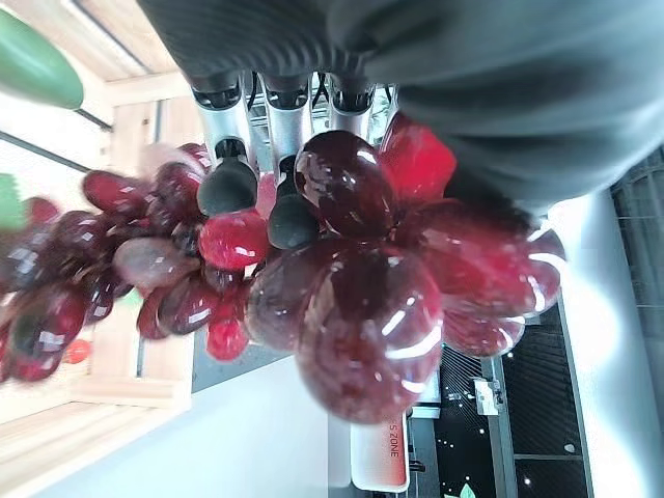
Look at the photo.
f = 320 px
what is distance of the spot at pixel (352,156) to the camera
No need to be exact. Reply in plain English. From the viewpoint of this photo, the spot at pixel (352,156) is 3in away.
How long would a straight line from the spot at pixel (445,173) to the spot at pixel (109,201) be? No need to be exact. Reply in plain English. Measured point to point, the spot at pixel (445,173) and the spot at pixel (109,201) are 5in apart.
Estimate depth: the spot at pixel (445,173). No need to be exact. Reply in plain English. By my estimate, the spot at pixel (445,173) is 3in from the camera.
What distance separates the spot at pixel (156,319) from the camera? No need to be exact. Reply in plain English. The spot at pixel (156,319) lies at roughly 5in from the camera.
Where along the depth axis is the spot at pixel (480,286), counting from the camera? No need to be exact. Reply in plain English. The picture puts the spot at pixel (480,286) at a depth of 3in.
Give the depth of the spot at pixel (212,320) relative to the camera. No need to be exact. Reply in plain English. The spot at pixel (212,320) appears at a camera distance of 5in.
